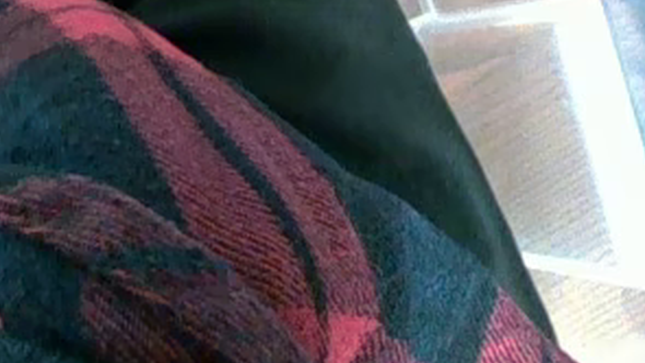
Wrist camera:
Is the distance from the camera to the spot at pixel (x=619, y=359) smaller than the distance from the camera to the spot at pixel (x=405, y=55)?

No.

What's the camera depth reading for the spot at pixel (x=423, y=20)?

297mm.

What is the true 3D distance from the spot at pixel (x=337, y=302) to the spot at pixel (x=252, y=272)?

12mm.

Let me know the depth of the spot at pixel (x=252, y=272).

92mm.

what's the real distance the spot at pixel (x=571, y=99) to the spot at pixel (x=423, y=20)

98mm.

What's the distance from my viewpoint to the spot at pixel (x=123, y=329)?

79mm.

Need depth of the spot at pixel (x=571, y=99) from the camera.

214mm.

Between the spot at pixel (x=405, y=55) and the spot at pixel (x=619, y=359), what's the distance?

191mm.

